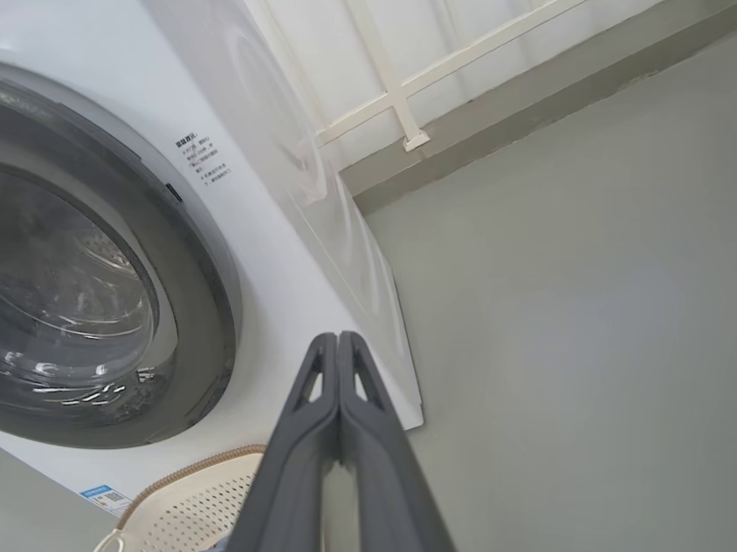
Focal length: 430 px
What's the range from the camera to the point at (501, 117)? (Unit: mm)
1108

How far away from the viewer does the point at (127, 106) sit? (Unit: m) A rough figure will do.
0.33

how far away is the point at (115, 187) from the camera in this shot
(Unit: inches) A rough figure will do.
13

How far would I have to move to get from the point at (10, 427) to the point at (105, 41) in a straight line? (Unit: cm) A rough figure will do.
50

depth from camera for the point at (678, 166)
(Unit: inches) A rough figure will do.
31

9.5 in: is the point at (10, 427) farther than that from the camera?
yes

